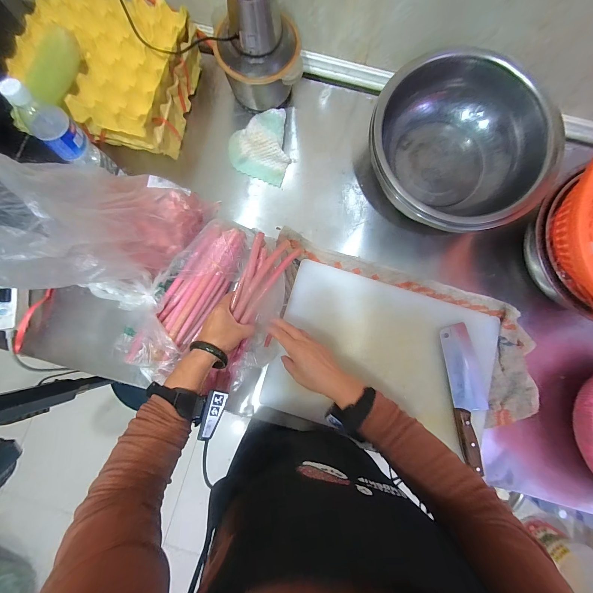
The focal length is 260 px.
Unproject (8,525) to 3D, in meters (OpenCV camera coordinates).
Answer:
(-1.485, 1.178, 1.327)

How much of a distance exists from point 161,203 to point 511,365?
31.17 inches

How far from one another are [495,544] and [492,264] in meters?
0.553

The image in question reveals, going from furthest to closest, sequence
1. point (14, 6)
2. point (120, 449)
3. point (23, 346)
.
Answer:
point (14, 6), point (23, 346), point (120, 449)

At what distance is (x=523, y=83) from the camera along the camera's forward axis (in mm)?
472

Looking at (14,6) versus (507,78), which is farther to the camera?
(14,6)

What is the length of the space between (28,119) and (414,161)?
727 mm

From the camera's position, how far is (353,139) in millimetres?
626

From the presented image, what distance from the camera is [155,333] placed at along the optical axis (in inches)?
18.44

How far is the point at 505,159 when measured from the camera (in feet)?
1.753

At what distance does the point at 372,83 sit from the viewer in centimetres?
63.9

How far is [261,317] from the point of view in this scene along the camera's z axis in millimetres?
486

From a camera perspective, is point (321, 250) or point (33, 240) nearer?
point (33, 240)

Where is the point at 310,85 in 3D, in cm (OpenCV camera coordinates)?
(3.7, -53.9, 65.9)

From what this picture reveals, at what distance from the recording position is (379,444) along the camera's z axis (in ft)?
1.130

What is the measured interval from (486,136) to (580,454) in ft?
2.234

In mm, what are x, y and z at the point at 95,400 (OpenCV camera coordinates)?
(-1267, 656, 1621)

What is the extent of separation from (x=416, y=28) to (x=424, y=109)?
15.3cm

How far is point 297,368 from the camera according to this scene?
42.1 cm

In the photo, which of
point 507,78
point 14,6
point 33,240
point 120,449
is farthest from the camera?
point 14,6

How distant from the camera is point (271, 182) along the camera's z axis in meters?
0.600

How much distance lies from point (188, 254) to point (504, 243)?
2.274 feet
